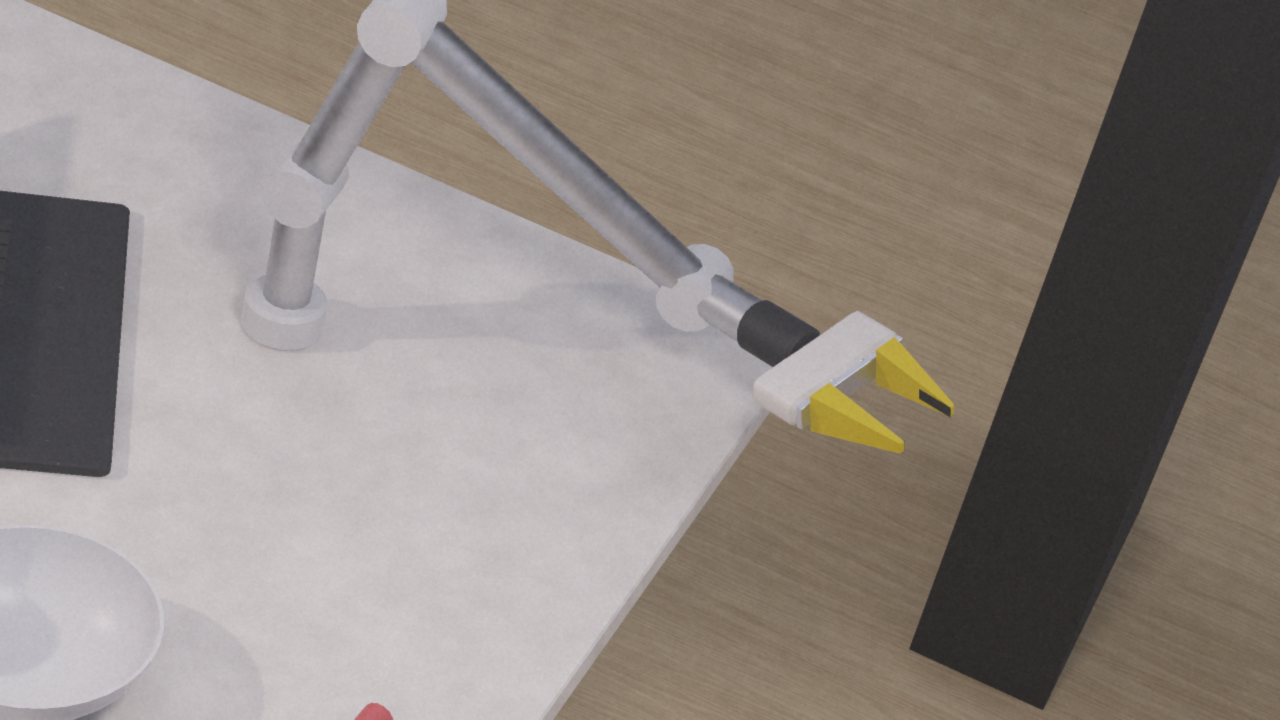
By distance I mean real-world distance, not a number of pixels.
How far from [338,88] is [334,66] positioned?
173.8 cm

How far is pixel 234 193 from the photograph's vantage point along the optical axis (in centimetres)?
256.0

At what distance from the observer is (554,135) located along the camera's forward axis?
230.1 centimetres

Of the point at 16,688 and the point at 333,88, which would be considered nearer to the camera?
the point at 16,688

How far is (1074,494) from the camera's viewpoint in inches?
120.94

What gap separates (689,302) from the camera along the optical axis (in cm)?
241.0

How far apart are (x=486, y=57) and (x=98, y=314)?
1.763 meters

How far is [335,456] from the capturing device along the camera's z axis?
2310 mm

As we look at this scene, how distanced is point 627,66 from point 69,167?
168.4cm

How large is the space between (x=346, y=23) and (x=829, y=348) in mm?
1873

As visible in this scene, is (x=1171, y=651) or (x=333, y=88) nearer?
(x=333, y=88)

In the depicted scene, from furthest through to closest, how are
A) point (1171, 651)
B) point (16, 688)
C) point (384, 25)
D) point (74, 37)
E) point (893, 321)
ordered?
point (893, 321)
point (1171, 651)
point (74, 37)
point (384, 25)
point (16, 688)

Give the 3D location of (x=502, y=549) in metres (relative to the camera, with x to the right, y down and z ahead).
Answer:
(-0.108, 0.149, 2.264)

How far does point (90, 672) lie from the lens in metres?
2.063

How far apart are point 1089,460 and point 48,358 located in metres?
1.204

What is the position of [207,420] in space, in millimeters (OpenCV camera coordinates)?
(-348, 49, 2312)

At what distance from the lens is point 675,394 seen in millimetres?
2465

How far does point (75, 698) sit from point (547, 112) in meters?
2.058

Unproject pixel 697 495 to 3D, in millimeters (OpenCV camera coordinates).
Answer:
(47, 112, 2366)

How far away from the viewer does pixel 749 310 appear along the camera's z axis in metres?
2.374

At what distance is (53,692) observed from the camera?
80.38 inches

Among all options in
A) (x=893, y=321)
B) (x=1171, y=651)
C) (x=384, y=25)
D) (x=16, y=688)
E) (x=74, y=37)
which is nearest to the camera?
(x=16, y=688)
